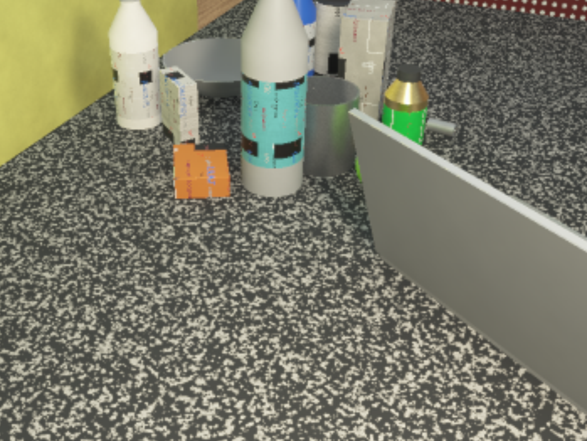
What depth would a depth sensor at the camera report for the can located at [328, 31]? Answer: 120.2 cm from the camera.
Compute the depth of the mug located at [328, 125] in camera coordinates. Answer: Roughly 94.7 cm.
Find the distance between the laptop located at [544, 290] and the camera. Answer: Roughly 61.7 cm.
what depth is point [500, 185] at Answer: The camera is 98.2 cm from point [500, 185].
